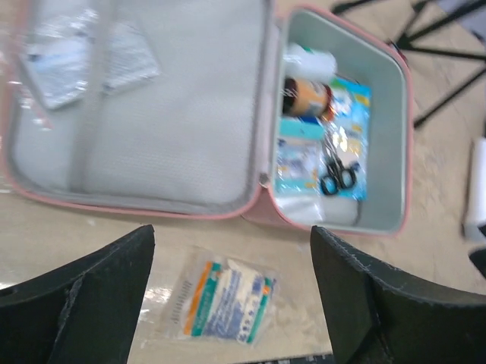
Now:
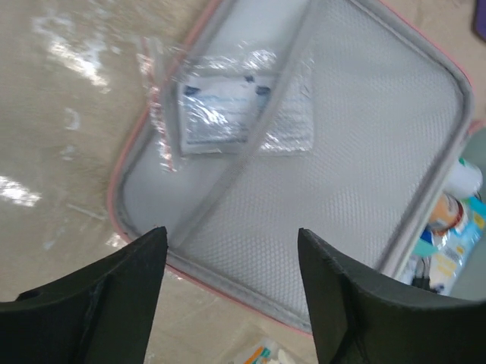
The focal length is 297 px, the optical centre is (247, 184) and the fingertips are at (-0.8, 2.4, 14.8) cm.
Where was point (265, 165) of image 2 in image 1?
[124, 95]
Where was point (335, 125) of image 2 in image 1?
[168, 47]
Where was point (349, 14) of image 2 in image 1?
out of view
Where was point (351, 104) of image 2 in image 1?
[173, 26]
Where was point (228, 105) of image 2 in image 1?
[71, 59]
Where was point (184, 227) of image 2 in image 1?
[74, 169]
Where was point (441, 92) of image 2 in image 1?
out of view
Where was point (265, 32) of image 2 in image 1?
out of view
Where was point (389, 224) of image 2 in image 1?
[245, 106]
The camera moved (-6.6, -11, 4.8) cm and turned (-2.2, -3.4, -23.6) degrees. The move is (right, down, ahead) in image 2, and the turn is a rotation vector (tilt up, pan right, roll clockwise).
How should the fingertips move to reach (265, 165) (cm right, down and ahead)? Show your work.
Same point in image 1: (124, 95)
Lens distortion: small
Corrected for the turn = (124, 95) rotated by (2.2, 3.4, 23.6) degrees = (190, 46)
Parallax in y = 46 - 165 = -119 px
Pixels from centre = 46 - 184 = -138 px
Depth = (focal length × move down - pixels from centre × move ahead) / parallax = (297 × (-11) - (-138) × 4.8) / (-119) = (-3267 - (-662.4)) / (-119) = -2604.6 / (-119) = 21.9 cm
Right of the camera = (x - centre x) × depth / focal length = (265 - 247) × 21.9 / 297 = 1.3 cm
Down from the camera = (y - centre y) × depth / focal length = (165 - 184) × 21.9 / 297 = -1.4 cm
Offset = (right, down, depth) - fingertips = (1.3, -1.4, 21.9) - (-0.8, 2.4, 14.8) = (2.1, -3.8, 7.1) cm
If I closed now, would that point be between the fingertips? no
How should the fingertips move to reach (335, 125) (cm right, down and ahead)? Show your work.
Same point in image 1: (168, 47)
Lens distortion: small
Corrected for the turn = (168, 47) rotated by (2.2, 3.4, 23.6) degrees = (249, 17)
Parallax in y = 17 - 125 = -108 px
Pixels from centre = 17 - 184 = -167 px
Depth = (focal length × move down - pixels from centre × move ahead) / parallax = (297 × (-11) - (-167) × 4.8) / (-108) = (-3267 - (-801.6)) / (-108) = -2465.4 / (-108) = 22.8 cm
Right of the camera = (x - centre x) × depth / focal length = (335 - 247) × 22.8 / 297 = 6.8 cm
Down from the camera = (y - centre y) × depth / focal length = (125 - 184) × 22.8 / 297 = -4.5 cm
Offset = (right, down, depth) - fingertips = (6.8, -4.5, 22.8) - (-0.8, 2.4, 14.8) = (7.6, -6.9, 8.0) cm
If I closed now, would that point be between the fingertips? no
